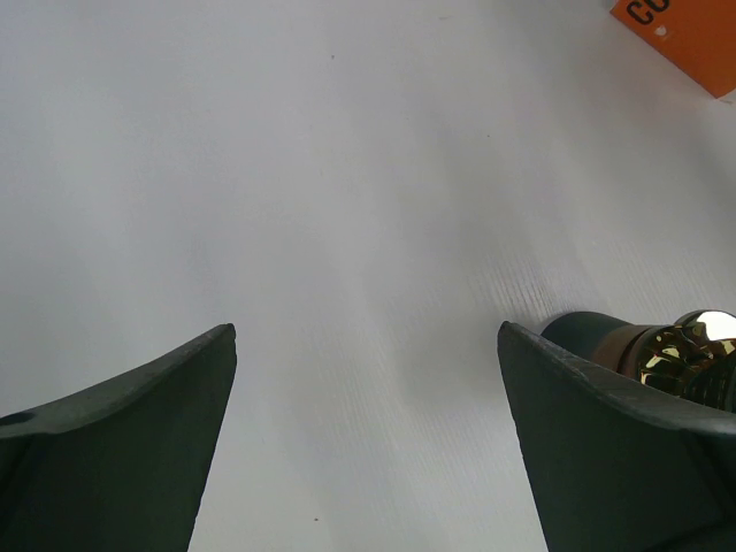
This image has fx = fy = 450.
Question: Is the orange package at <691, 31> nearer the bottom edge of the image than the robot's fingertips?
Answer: no

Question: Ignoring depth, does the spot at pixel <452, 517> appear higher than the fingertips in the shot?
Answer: no

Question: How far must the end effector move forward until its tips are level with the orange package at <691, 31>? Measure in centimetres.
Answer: 31.8 cm

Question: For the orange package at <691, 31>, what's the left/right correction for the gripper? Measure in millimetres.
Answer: right by 273 mm

